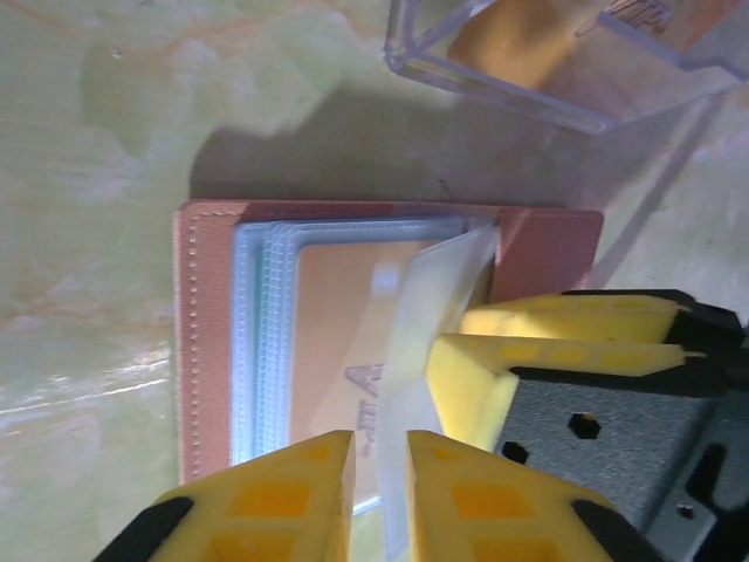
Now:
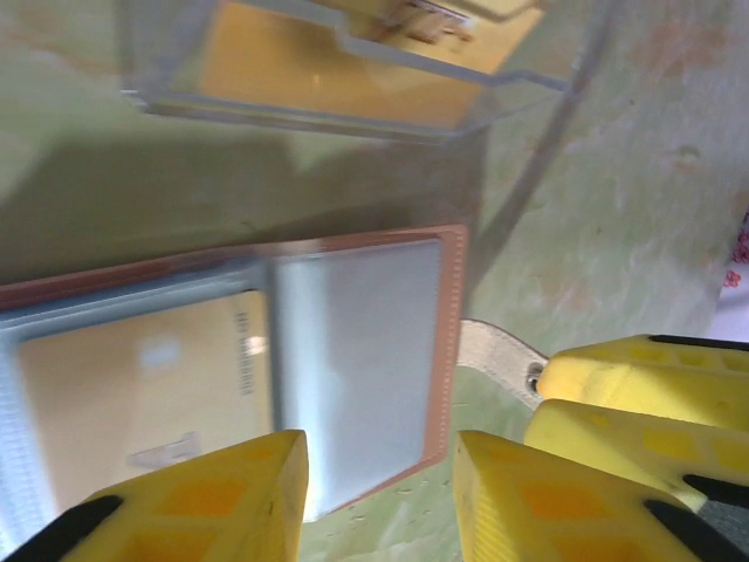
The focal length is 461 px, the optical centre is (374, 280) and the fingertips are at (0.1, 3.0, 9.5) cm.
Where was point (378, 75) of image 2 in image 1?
[593, 53]
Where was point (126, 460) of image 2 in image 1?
[343, 372]
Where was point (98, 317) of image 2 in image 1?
[354, 237]
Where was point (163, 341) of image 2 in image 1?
[390, 268]
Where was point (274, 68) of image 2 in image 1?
[503, 42]
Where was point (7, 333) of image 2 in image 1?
[296, 235]
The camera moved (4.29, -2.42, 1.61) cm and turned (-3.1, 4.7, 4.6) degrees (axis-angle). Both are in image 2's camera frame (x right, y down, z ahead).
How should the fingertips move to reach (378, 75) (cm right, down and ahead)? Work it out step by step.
Same point in image 1: (593, 53)
Lens distortion: small
With the camera's turn undone = (593, 53) rotated by (3.1, -4.7, -4.6) degrees = (534, 14)
Parallax in x = 534 - 378 = 156 px
Pixels from centre = 534 - 374 = 160 px
Depth = (focal length · move right - pixels from centre · move ahead) / parallax = (461 · 4.29 - 160 · 1.61) / 156 = (1977.69 - 257.6) / 156 = 1720.09 / 156 = 11.0 cm
Right of the camera = (x - centre x) · depth / focal length = (378 - 374) · 11.0 / 461 = 0.1 cm
Down from the camera = (y - centre y) · depth / focal length = (75 - 280) · 11.0 / 461 = -4.9 cm
Offset = (right, down, depth) - fingertips = (0.1, -4.9, 11.0) - (0.1, 3.0, 9.5) = (0.0, -7.9, 1.5) cm
Between the fingers? no
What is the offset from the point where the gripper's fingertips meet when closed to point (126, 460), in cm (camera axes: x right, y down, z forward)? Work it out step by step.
Same point in image 1: (343, 372)
Lens distortion: small
With the camera's turn undone = (343, 372) rotated by (3.1, -4.7, -4.6) degrees = (312, 351)
Parallax in x = 312 - 126 = 186 px
Pixels from centre = 312 - 374 = -62 px
Depth = (focal length · move right - pixels from centre · move ahead) / parallax = (461 · 4.29 - (-62) · 1.61) / 186 = (1977.69 - (-99.82)) / 186 = 2077.51 / 186 = 11.2 cm
Right of the camera = (x - centre x) · depth / focal length = (126 - 374) · 11.2 / 461 = -6.0 cm
Down from the camera = (y - centre y) · depth / focal length = (460 - 280) · 11.2 / 461 = 4.4 cm
Offset = (right, down, depth) - fingertips = (-6.0, 4.4, 11.2) - (0.1, 3.0, 9.5) = (-6.1, 1.4, 1.7) cm
Between the fingers? no
